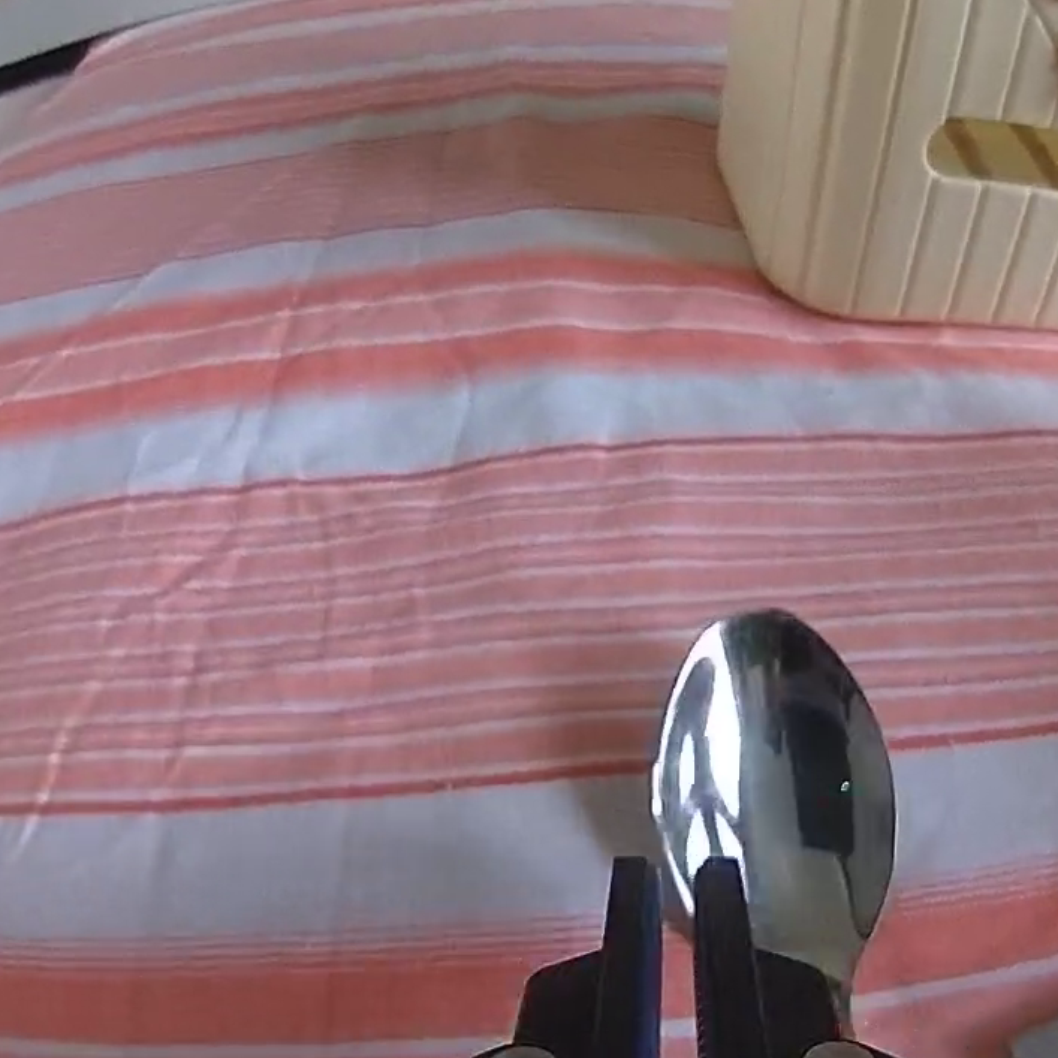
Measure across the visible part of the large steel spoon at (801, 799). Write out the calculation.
Real size ≈ 4.2 cm
Opposite edges: (657, 742), (895, 837)
Size in the image = √((895 − 657)² + (837 − 742)²) = 256 px
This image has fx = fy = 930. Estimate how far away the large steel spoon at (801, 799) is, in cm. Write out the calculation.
Depth = focal length × real size ÷ size in the image = 930 × 4.2 ÷ 256 = 15.3 cm
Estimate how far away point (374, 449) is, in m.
0.20
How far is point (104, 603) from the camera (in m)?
0.17
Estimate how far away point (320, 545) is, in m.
0.19
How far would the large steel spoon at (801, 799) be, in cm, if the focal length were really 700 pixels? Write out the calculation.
Depth = focal length × real size ÷ size in the image = 700 × 4.2 ÷ 256 = 11.5 cm
